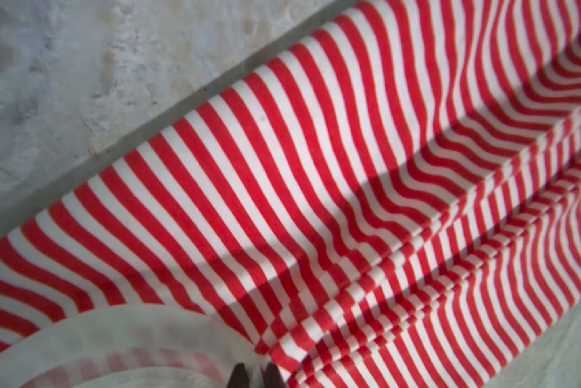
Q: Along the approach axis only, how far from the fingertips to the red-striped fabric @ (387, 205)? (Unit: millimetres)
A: 46 millimetres.
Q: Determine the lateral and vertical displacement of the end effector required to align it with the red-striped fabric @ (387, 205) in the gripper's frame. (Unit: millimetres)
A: Right 61 millimetres, up 41 millimetres.
